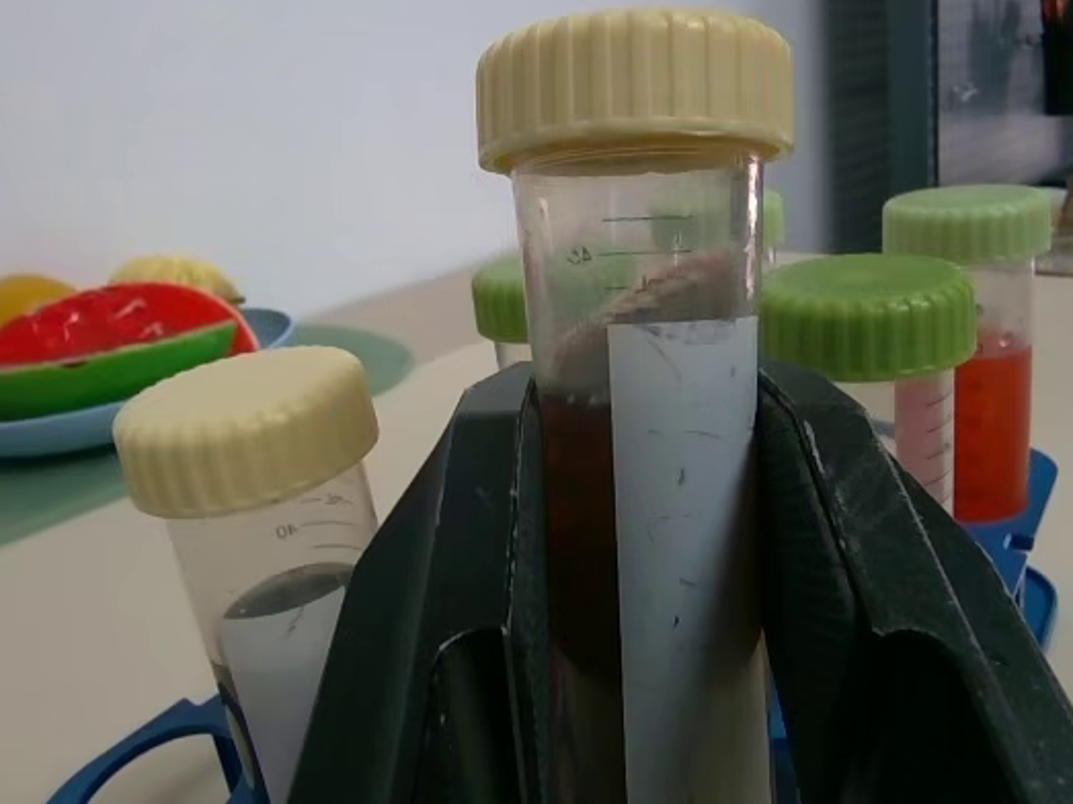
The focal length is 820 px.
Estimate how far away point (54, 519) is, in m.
0.354
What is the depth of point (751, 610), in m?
0.079
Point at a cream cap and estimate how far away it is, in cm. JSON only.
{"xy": [632, 85], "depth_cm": 7.2}
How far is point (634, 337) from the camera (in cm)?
7.7
